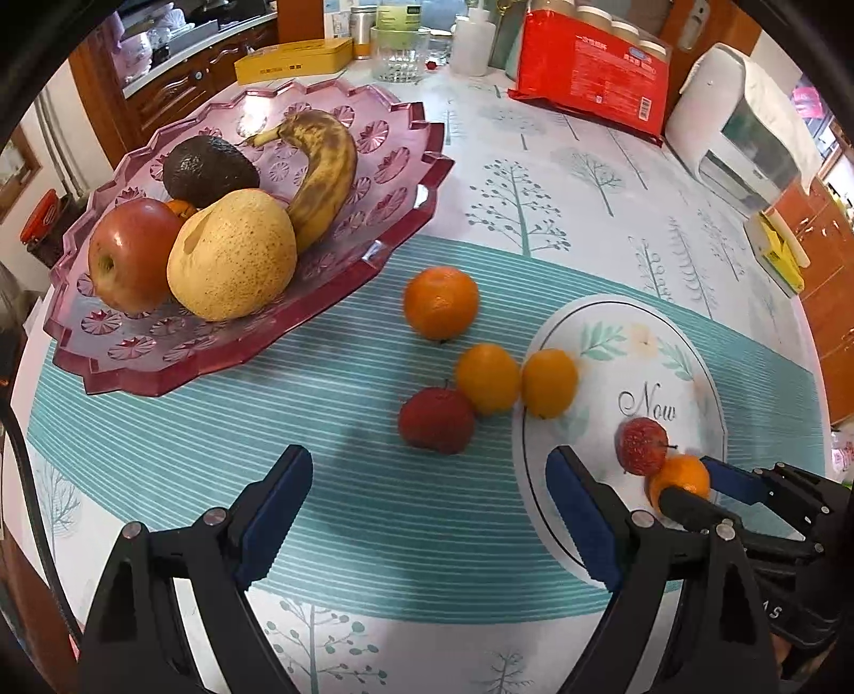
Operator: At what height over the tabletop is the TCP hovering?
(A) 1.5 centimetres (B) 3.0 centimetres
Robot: B
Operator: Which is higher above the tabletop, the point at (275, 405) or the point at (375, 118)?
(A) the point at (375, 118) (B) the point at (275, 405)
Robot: A
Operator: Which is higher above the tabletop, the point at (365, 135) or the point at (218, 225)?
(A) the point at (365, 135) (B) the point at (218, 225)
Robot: B
